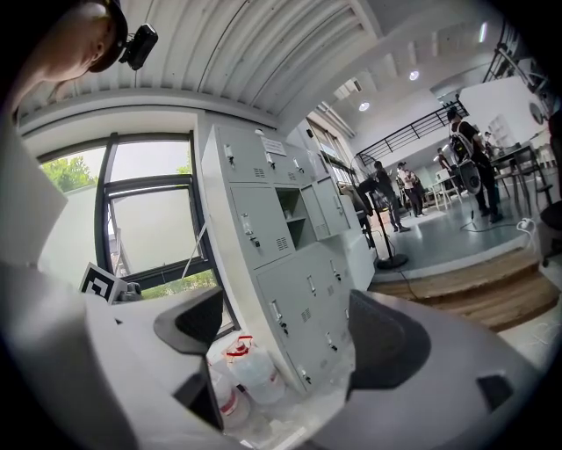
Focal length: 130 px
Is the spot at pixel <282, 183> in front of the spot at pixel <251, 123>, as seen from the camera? yes
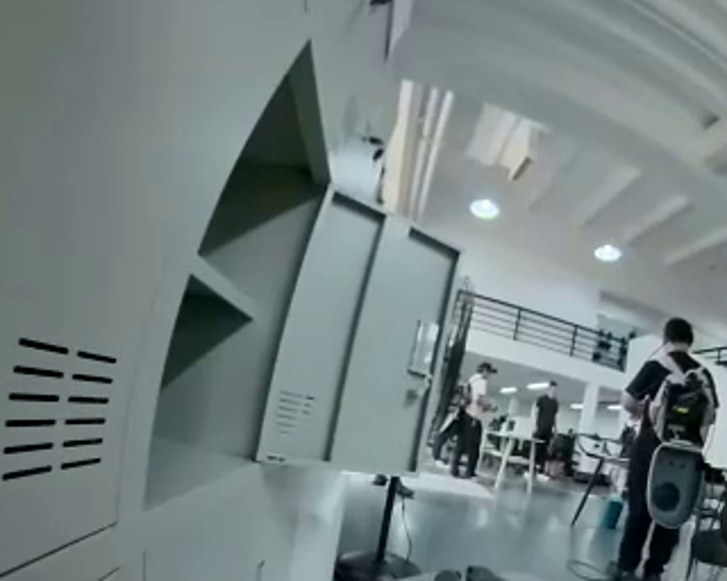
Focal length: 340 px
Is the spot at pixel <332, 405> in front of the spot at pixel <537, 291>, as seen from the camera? yes
